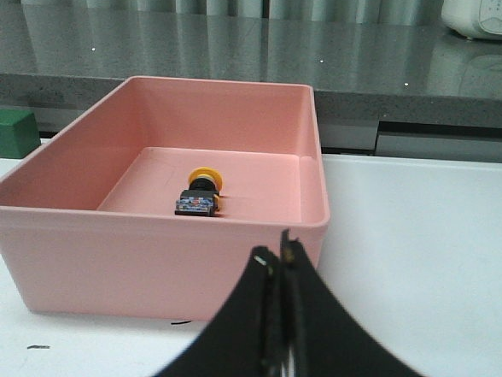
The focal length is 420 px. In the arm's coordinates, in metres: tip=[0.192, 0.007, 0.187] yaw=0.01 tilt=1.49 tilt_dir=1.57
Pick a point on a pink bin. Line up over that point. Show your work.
Pink bin: at (96, 240)
Going straight down, the gripper lands: below the image
Error right in the image ≈ -0.121 m
Error up in the image ≈ 0.144 m
Image right, in the arm's axes = (cos(yaw), sin(yaw)) = (cos(0.01), sin(0.01)) = (1.000, 0.010)
Image up, in the arm's axes = (-sin(yaw), cos(yaw)) = (-0.010, 1.000)
Move = error right × image right + error up × image up = -0.121 × (1.000, 0.010) + 0.144 × (-0.010, 1.000) = (-0.122, 0.143) m
Target = tip + move = (0.192, 0.007) + (-0.122, 0.143) = (0.070, 0.150) m
Length of the move = √((-0.122)² + 0.143²) = 0.188 m
Lined up to begin with (within 0.02 m)? 0.188 ≥ 0.02, so no
